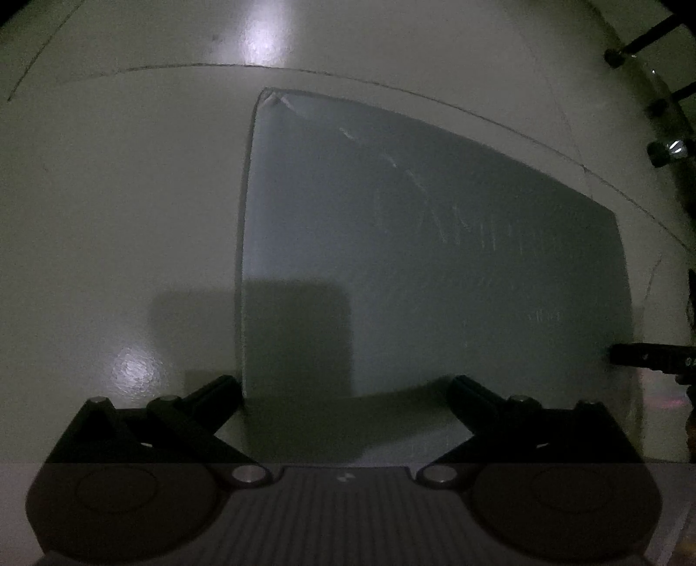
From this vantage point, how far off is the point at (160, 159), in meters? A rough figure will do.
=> 0.14 meters
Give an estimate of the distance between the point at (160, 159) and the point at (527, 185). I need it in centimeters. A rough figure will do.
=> 24 centimeters
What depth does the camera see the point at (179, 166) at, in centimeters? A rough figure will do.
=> 15 centimeters
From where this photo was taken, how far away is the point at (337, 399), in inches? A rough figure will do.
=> 5 inches
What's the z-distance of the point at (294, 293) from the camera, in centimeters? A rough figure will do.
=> 14 centimeters
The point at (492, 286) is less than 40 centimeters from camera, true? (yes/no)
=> yes
